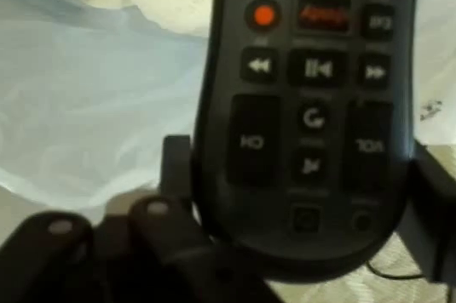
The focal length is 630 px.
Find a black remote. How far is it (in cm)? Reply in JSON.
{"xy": [305, 117], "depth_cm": 13.4}
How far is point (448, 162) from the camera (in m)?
0.71
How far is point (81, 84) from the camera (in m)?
0.40
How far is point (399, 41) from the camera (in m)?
0.13
